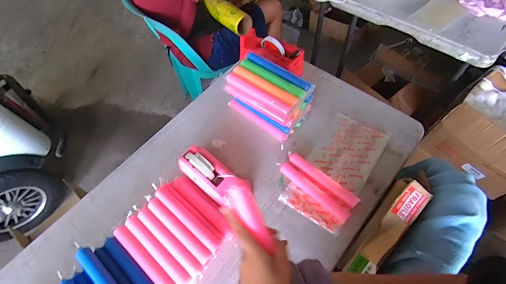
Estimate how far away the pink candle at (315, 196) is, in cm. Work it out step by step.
Edge pixels: (281, 164), (347, 219)
Real size ≈ 20.7 cm
Size in the image = √((347 - 281)² + (219 - 164)²) = 86 px
Focal length ≈ 280 px
Distance from the camera = focal length × real size / size in the image = 280 × 20.7 / 86 = 67.4 cm
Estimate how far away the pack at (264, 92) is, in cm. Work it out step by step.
Edge pixels: (227, 74), (300, 124)
Real size ≈ 24.1 cm
Size in the image = √((300 - 227)² + (124 - 74)²) = 88 px
Distance from the camera = focal length × real size / size in the image = 280 × 24.1 / 88 = 76.7 cm
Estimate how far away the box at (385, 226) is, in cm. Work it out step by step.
Edge pixels: (418, 182), (350, 272)
Real size ≈ 25.7 cm
Size in the image = √((418 - 350)² + (272 - 182)²) = 113 px
Distance from the camera = focal length × real size / size in the image = 280 × 25.7 / 113 = 63.7 cm
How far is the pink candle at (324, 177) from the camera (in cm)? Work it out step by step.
Edge pixels: (289, 154), (356, 204)
Real size ≈ 20.7 cm
Size in the image = √((356 - 289)² + (204 - 154)²) = 84 px
Distance from the camera = focal length × real size / size in the image = 280 × 20.7 / 84 = 69.0 cm
